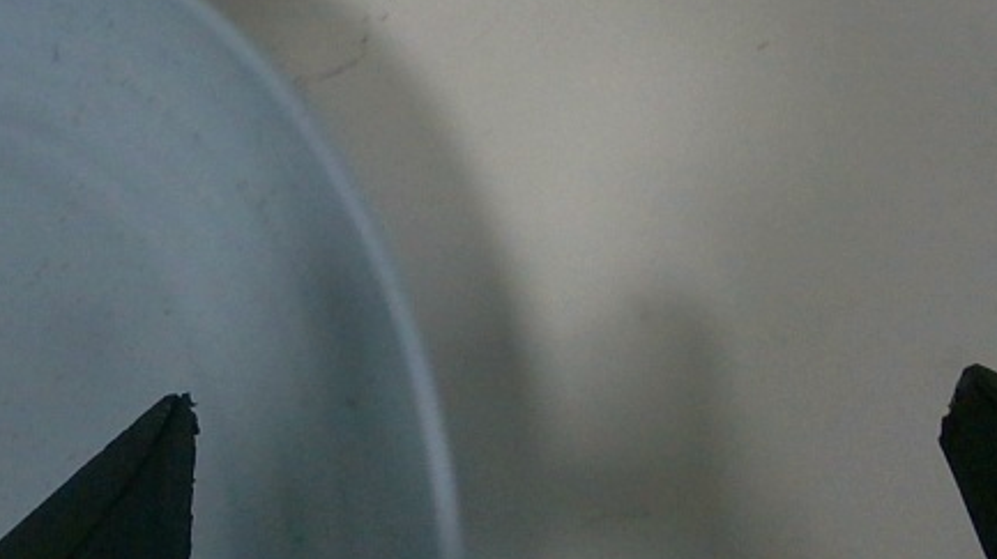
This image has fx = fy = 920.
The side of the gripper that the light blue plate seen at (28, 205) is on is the left.
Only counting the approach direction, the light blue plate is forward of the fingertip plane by 2.1 inches.
